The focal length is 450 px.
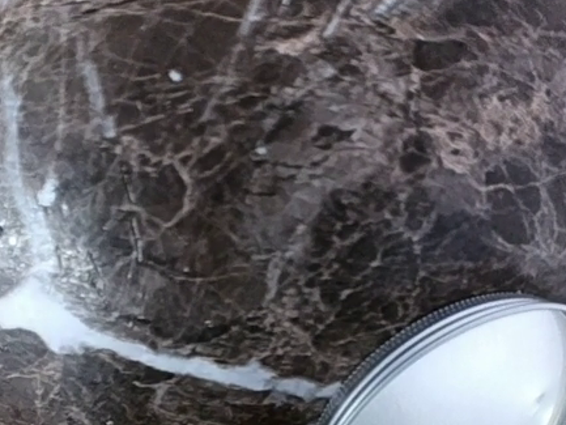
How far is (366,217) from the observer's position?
0.081 metres

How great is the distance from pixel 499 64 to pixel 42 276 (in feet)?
0.318

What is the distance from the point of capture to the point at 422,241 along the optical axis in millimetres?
84

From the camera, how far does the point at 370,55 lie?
0.247 ft

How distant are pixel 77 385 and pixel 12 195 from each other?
3.9cm

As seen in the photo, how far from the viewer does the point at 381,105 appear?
0.254 ft

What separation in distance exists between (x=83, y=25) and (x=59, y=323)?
5.4 centimetres

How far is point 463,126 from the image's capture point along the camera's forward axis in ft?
0.263

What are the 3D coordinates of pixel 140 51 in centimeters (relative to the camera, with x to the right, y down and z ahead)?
(-2.4, -2.7, 7.0)

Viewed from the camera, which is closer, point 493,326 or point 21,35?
point 21,35

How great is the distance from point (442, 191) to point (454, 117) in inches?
0.57

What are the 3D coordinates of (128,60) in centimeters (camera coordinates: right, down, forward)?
(-2.6, -2.6, 7.0)

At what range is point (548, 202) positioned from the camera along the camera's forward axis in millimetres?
86

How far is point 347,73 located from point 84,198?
51 millimetres

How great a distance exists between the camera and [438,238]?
0.084 m

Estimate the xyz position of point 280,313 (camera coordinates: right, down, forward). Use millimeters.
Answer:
(-1, 19, 83)

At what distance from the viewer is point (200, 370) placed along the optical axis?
0.083 metres

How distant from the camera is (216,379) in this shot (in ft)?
0.274

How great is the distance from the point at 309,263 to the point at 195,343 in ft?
0.087
